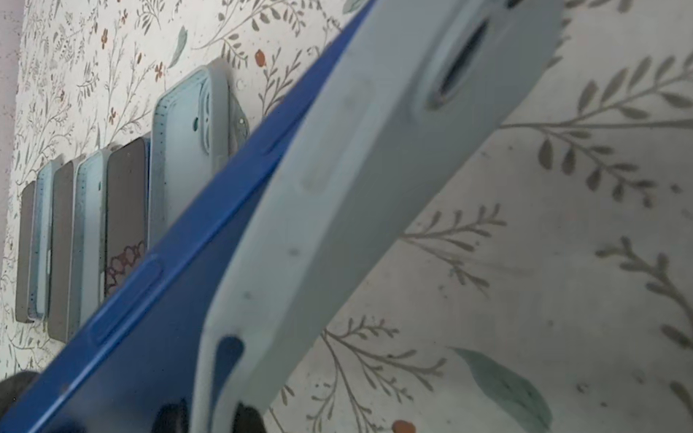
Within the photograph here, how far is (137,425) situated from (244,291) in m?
0.042

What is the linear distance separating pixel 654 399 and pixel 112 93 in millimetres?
360

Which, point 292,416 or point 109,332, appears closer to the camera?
point 109,332

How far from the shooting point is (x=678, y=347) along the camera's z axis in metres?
0.124

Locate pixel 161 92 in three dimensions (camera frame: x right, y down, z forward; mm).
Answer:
(-118, -75, 292)

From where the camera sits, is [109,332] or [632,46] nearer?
[109,332]

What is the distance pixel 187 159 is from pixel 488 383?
0.591 ft

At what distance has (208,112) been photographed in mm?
246

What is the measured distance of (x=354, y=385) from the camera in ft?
0.584

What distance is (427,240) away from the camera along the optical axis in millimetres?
162

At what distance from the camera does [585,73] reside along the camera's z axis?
135 mm

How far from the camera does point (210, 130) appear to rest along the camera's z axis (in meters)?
0.243

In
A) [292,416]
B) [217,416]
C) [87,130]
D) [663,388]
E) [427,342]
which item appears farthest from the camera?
[87,130]

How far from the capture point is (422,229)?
0.163 m

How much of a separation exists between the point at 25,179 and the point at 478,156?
0.614 meters

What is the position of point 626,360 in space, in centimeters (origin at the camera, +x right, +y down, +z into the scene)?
(5.6, 2.7, 12.9)

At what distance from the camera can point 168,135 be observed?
277 millimetres
